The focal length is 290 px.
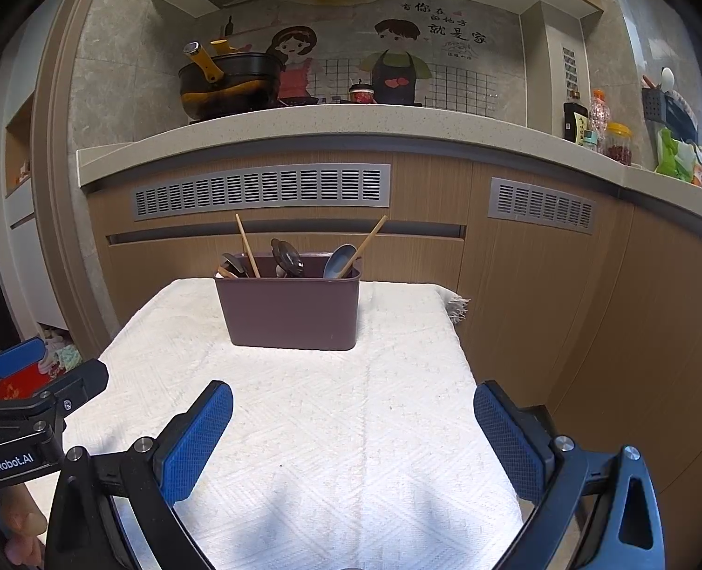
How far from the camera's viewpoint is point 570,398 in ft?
1.971

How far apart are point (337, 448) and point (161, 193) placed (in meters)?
0.604

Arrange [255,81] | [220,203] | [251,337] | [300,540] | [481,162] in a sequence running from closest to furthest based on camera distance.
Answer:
[300,540]
[251,337]
[481,162]
[220,203]
[255,81]

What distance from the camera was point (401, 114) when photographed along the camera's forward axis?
0.413 m

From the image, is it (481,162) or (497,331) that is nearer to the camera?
(481,162)

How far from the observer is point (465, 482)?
19.5 centimetres

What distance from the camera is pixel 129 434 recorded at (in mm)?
214

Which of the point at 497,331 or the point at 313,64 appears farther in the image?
the point at 313,64

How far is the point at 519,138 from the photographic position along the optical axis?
40.3cm

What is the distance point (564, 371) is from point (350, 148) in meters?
0.807

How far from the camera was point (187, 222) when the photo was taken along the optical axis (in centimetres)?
53.9

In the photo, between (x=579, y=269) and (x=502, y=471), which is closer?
(x=502, y=471)

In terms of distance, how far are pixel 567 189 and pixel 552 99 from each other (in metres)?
0.530

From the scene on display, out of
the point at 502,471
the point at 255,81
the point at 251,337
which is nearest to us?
the point at 502,471

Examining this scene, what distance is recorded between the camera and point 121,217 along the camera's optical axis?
536 mm

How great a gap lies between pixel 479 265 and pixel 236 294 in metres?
0.453

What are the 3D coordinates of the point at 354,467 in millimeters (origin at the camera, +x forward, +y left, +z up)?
(217, -3, -161)

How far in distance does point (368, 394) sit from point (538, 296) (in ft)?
1.616

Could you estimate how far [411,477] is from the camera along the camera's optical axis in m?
0.206

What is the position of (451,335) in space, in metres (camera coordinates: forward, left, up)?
(0.399, -0.147, -0.074)

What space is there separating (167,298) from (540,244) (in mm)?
770

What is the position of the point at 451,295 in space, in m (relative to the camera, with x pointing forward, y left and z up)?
(0.556, -0.203, -0.021)

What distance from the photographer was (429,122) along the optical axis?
0.414 metres
